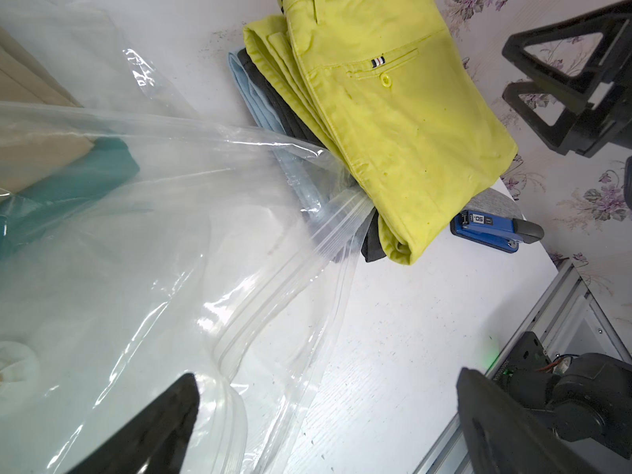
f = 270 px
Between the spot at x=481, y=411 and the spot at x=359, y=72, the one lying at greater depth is the spot at x=359, y=72.
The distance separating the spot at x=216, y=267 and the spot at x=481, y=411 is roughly 275 mm.
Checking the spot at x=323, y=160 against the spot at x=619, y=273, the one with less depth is the spot at x=323, y=160.
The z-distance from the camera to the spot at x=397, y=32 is 299 mm.
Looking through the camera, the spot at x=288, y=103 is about 277 mm away.
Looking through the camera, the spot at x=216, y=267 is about 302 mm away.
